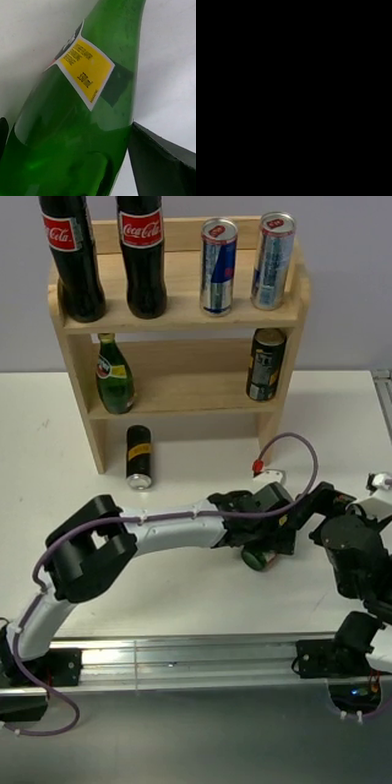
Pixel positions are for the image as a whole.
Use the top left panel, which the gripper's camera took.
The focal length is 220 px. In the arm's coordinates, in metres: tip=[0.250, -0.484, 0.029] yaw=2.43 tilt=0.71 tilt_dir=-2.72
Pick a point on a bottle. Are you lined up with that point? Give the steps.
Bottle: at (75, 131)
Where the gripper would land, going straight down: (65, 124)
Error right in the image ≈ -0.008 m, ignoring height (the point only appears right of the landing spot because of the viewpoint)
Error up in the image ≈ 0.014 m, ignoring height (the point only appears below the landing spot because of the viewpoint)
Image right, in the arm's axes = (cos(yaw), sin(yaw)) = (cos(2.43), sin(2.43)) = (-0.757, 0.653)
Image up, in the arm's axes = (-sin(yaw), cos(yaw)) = (-0.653, -0.757)
Move = error right × image right + error up × image up = -0.008 × (-0.757, 0.653) + 0.014 × (-0.653, -0.757) = (-0.003, -0.016) m
New position = tip + move = (0.250, -0.484) + (-0.003, -0.016) = (0.247, -0.500) m
Length of the move = √((-0.003)² + (-0.016)²) = 0.016 m
Lined up (within 0.02 m)? 0.016 < 0.02, so yes
